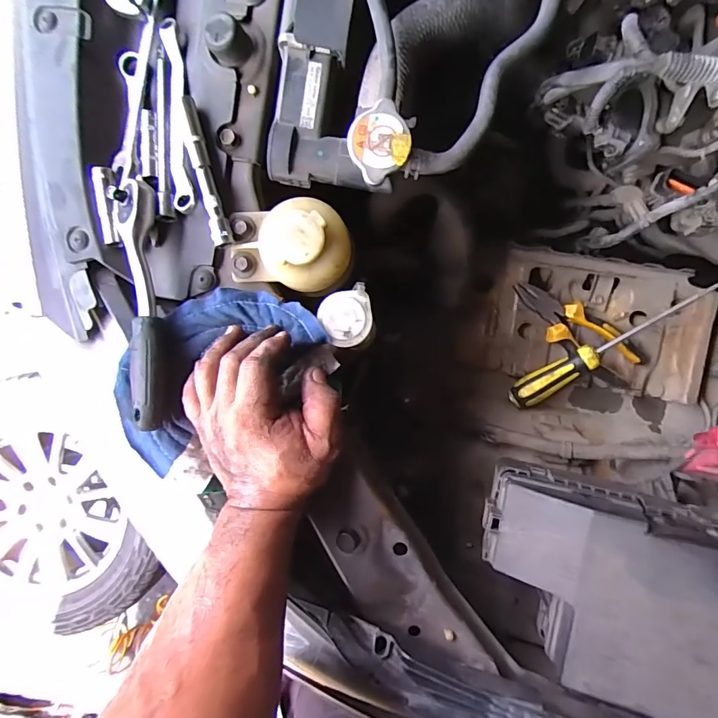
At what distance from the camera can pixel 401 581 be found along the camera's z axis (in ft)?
1.189

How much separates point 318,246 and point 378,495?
0.201m

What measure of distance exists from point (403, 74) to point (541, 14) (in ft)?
0.349

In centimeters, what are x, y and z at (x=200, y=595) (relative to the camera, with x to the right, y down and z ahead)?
(-9.8, 14.6, 27.6)

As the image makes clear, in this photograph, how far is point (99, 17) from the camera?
0.377 meters

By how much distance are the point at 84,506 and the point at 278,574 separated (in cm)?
134.9

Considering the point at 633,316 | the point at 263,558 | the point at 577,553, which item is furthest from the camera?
the point at 633,316

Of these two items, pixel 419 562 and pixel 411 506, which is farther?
pixel 411 506

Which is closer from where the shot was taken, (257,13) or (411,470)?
(257,13)

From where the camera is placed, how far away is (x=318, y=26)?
332 mm

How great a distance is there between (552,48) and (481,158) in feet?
0.411

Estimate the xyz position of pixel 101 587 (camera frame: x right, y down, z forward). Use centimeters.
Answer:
(-73.2, 64.7, 126.7)

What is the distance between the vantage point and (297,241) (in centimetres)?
33.9

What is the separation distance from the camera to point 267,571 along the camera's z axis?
290mm

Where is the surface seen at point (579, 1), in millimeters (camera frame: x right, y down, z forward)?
(204, -330, 412)

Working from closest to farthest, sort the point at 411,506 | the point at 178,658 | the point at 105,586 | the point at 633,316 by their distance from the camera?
the point at 178,658 → the point at 411,506 → the point at 633,316 → the point at 105,586

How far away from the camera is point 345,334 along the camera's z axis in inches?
13.76

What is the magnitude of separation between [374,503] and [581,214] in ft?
1.670

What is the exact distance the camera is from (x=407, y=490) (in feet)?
1.585

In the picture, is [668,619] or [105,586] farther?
[105,586]

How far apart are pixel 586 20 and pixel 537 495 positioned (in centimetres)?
46.1

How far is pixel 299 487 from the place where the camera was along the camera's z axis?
31.0cm

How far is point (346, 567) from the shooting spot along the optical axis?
1.179ft
